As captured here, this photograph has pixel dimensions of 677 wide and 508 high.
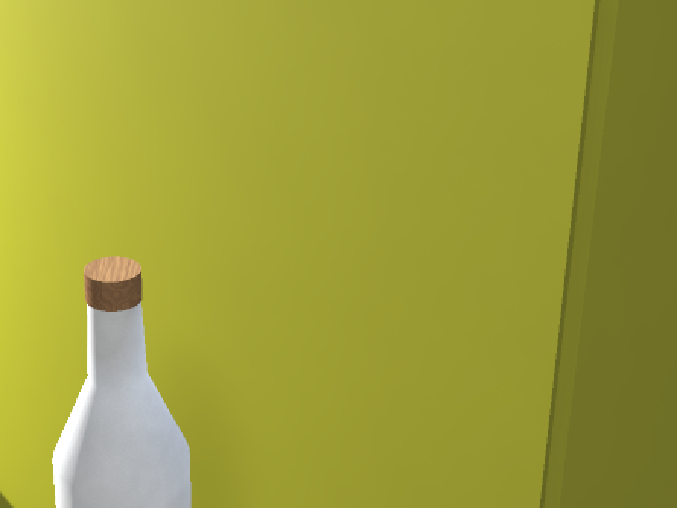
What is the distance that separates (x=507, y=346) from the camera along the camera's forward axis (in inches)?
26.41

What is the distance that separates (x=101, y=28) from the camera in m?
0.80

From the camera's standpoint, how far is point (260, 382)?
0.80 meters

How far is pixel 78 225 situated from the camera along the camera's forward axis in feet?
2.88

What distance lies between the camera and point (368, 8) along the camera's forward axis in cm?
66.6

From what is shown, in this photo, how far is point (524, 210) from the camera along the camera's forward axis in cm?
64.0

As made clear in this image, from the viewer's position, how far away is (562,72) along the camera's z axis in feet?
1.99

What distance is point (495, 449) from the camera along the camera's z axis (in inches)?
27.41

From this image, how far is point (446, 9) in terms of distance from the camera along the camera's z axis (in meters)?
0.64
